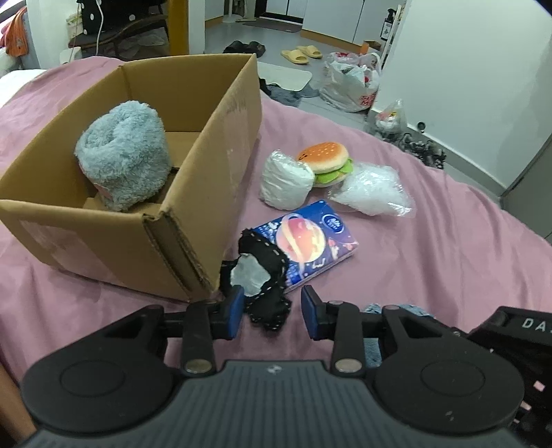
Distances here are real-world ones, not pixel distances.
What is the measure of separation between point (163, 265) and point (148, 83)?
0.709 feet

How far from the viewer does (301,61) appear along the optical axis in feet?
4.522

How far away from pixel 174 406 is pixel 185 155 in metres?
0.228

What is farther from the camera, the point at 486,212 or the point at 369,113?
the point at 369,113

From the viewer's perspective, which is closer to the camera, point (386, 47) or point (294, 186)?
point (294, 186)

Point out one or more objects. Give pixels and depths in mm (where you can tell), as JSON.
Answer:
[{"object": "white wall", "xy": [465, 69]}, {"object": "clear plastic bag", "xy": [373, 190]}, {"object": "white wrapped roll", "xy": [286, 179], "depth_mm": 198}, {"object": "fluffy grey plush", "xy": [124, 155], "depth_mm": 153}, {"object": "blue tissue pack", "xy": [310, 244], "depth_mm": 180}, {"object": "burger plush", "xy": [328, 161], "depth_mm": 202}]

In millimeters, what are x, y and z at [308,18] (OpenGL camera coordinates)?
(318, 1862, -1657)

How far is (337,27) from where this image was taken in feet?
5.341

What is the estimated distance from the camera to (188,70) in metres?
0.201

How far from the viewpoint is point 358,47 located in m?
1.691

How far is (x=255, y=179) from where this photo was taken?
0.757ft

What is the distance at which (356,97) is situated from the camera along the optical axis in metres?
1.033

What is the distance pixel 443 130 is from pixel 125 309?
1.333m

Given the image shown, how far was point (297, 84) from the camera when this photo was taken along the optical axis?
1207mm

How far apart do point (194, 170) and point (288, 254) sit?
9.5cm

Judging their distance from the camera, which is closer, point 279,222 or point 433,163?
point 279,222

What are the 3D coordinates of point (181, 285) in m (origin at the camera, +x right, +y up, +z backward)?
(-0.045, -0.028, -0.119)

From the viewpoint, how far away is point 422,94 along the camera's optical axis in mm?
885
